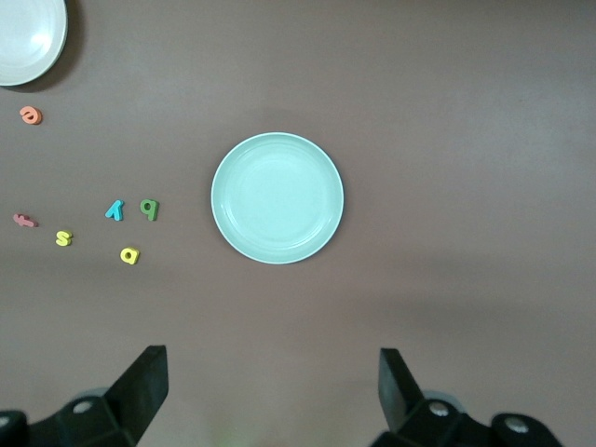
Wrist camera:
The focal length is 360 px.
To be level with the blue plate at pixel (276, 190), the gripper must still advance 0.404 m.
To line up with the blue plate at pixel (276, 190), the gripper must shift left.
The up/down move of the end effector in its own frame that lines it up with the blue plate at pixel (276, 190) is 0.067 m up.
